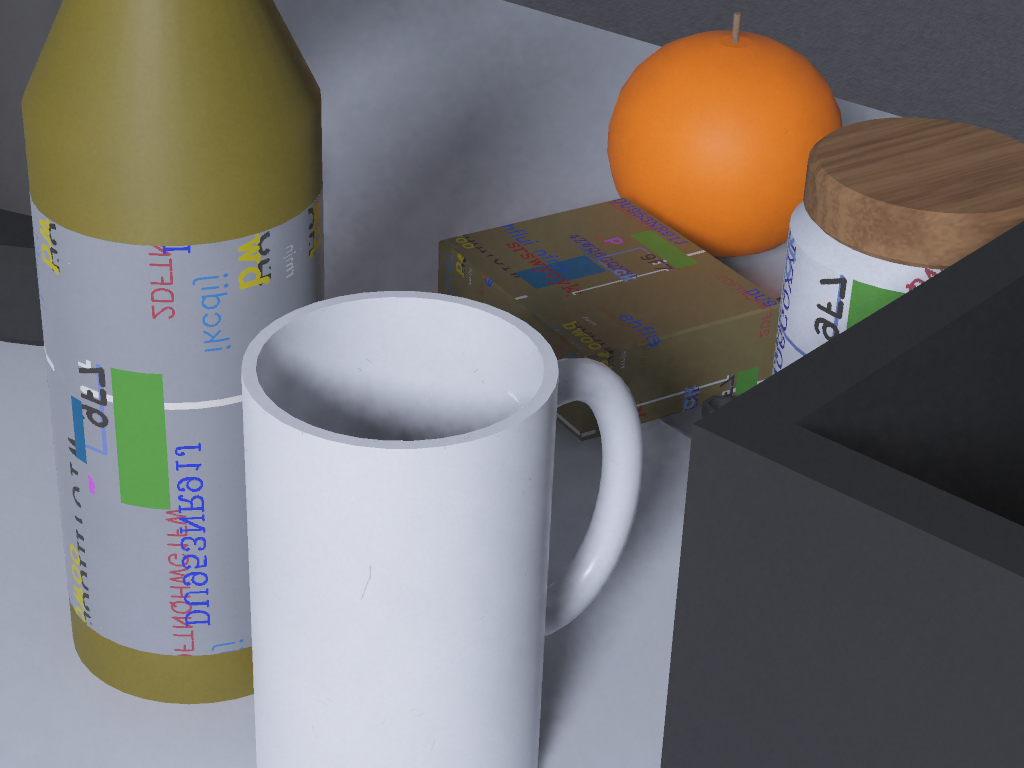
- Estimate the distance that separates the mug located at x=415, y=530 and the surface at x=669, y=241.
- 273mm
- is the box located at x=622, y=304 further away than 1400mm from cam
- no
- Please verify whether the lens is less than 700mm from the mug located at x=415, y=530.
- yes
- Identify the one closer to the camera: the surface at x=575, y=548 or the surface at x=459, y=529.
- the surface at x=459, y=529
- What distance is the surface at x=625, y=623 from the camera at?
- 523mm
- What distance separates the surface at x=678, y=368 from the camera?
- 606mm
- Quick one: the surface at x=592, y=345 or the surface at x=438, y=16, which is farther out from the camera?
- the surface at x=438, y=16
